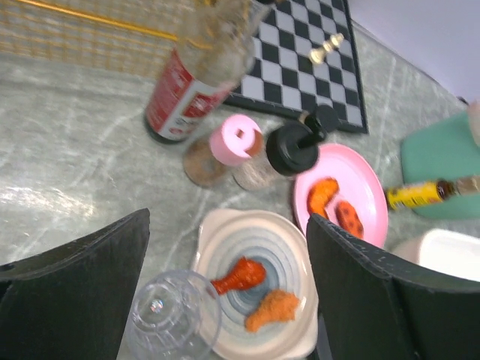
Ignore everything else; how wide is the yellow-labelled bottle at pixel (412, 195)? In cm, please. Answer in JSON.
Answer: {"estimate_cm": 3.8}
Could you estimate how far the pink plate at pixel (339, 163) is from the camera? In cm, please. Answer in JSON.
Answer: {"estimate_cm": 50.3}
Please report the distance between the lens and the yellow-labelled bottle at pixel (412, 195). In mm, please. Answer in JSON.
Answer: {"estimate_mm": 495}
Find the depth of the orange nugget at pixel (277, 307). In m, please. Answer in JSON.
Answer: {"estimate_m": 0.351}
